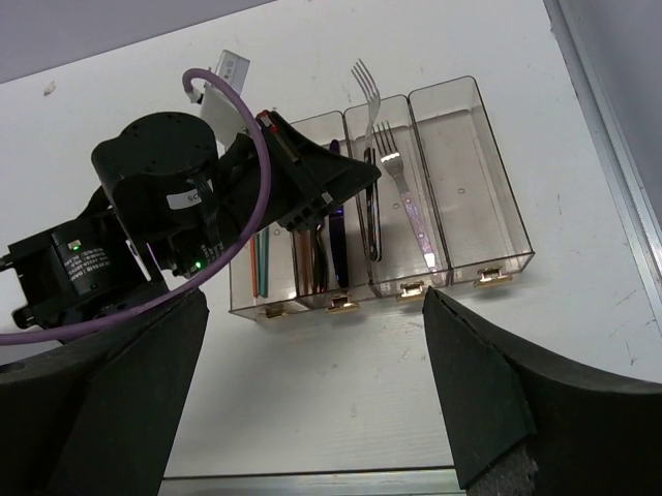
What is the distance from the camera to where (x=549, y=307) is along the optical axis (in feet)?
1.388

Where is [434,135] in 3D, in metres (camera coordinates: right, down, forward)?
(0.133, -0.152, 0.518)

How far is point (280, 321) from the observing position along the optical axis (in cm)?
49.2

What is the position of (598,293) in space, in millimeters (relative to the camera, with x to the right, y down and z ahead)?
(277, 41, 416)

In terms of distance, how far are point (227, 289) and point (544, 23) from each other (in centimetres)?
54.6

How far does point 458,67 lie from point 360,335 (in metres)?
0.379

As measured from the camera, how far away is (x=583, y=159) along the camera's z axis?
463mm

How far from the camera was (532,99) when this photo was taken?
0.501 m

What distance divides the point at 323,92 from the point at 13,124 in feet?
1.941

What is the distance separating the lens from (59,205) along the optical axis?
2.115 feet

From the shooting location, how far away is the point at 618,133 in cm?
47.5

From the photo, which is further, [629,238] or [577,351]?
[629,238]

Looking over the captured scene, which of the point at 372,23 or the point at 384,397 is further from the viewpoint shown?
the point at 372,23

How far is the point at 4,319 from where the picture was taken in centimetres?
60.1

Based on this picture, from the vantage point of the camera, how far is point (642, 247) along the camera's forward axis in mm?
428

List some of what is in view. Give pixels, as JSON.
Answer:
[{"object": "narrow clear plastic bins", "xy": [493, 187]}]

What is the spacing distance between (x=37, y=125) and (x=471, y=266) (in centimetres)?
77.8

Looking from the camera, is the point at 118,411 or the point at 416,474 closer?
the point at 118,411
